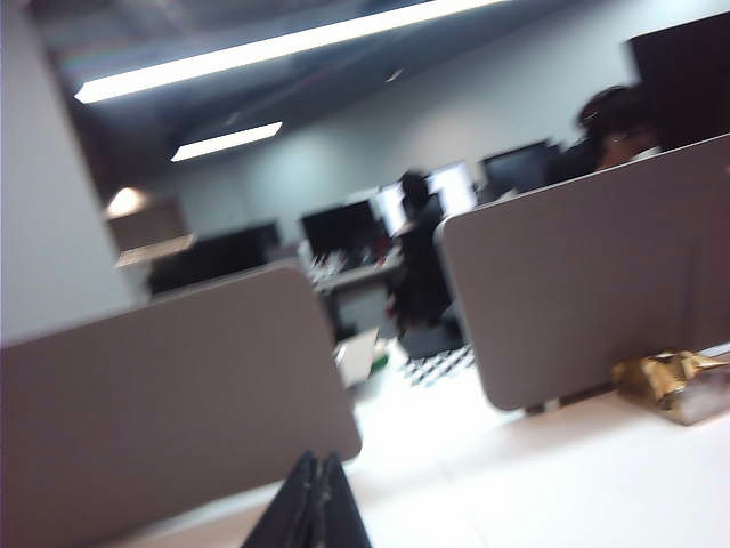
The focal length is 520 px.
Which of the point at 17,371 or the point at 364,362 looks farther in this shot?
the point at 364,362

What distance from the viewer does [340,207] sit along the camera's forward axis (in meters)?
4.23

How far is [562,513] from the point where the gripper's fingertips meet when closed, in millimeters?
583

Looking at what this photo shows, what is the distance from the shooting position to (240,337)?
2.400 feet

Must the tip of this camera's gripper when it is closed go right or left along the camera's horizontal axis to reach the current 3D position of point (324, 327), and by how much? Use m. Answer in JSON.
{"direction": "left", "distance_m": 0.059}

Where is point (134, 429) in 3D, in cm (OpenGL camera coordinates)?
(-33.3, -22.0, -73.1)

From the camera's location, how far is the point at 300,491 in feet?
0.28

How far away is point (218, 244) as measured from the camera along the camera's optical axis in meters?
2.57

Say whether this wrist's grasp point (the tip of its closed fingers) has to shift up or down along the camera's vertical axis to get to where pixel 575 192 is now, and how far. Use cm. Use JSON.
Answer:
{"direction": "up", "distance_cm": 15.5}

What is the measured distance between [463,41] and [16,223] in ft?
13.17

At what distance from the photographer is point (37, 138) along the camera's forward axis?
2.37 metres

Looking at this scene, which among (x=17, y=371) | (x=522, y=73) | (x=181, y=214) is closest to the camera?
(x=17, y=371)

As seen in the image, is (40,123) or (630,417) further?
(40,123)

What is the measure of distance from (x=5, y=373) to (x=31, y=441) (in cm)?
10.0

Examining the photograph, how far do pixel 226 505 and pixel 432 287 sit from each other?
2564mm

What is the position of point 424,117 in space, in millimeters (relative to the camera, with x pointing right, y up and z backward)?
(506, 1474, -4929)

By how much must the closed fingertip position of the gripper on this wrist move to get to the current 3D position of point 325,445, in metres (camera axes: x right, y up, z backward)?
(-0.059, -0.221, -0.677)

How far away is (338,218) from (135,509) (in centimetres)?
353.5

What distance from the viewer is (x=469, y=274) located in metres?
0.77

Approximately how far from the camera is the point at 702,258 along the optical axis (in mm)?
806

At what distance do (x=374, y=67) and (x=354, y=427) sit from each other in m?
4.79

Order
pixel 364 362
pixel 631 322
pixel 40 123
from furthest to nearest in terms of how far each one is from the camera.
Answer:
pixel 40 123
pixel 364 362
pixel 631 322

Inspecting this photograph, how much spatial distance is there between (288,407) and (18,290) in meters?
2.06

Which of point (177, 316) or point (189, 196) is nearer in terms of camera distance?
point (177, 316)

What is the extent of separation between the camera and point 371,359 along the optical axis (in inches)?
47.84

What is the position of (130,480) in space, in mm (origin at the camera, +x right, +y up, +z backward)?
(-343, -295, -741)

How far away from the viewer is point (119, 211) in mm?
4711
